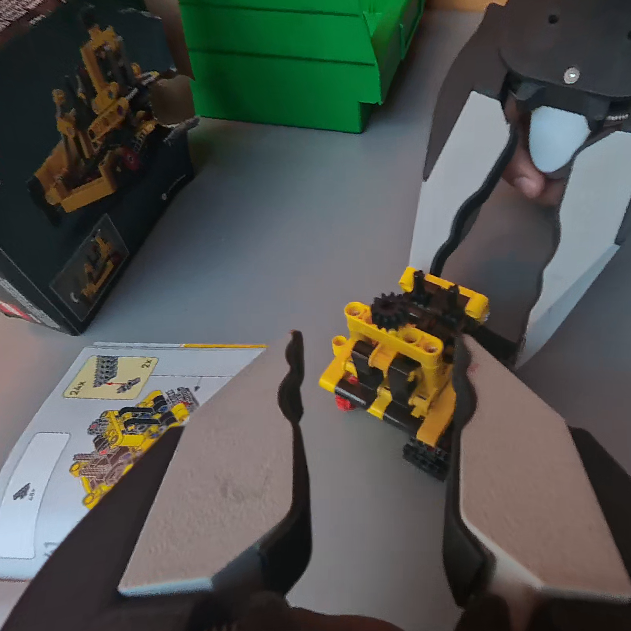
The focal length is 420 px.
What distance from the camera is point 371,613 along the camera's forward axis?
5.90 inches

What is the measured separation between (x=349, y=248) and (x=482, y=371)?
17.7 cm

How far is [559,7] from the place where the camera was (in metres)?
0.168

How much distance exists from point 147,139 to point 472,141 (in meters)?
0.189

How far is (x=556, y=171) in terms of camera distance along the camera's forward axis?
208mm

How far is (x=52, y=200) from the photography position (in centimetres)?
22.7

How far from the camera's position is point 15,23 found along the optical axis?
0.653ft

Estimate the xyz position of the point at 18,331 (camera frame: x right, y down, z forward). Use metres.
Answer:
(-0.164, 0.014, 0.272)

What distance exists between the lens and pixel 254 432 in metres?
0.091

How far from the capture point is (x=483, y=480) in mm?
71

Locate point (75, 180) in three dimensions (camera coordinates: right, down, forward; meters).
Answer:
(-0.111, -0.061, 0.238)

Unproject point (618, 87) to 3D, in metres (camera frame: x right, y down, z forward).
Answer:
(0.116, -0.085, 0.157)

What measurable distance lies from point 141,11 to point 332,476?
0.248 meters

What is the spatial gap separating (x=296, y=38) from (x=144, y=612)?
31.8 cm

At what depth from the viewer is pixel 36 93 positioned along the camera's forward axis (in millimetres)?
210

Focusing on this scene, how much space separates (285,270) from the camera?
269 millimetres

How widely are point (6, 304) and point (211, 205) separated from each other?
13.0cm
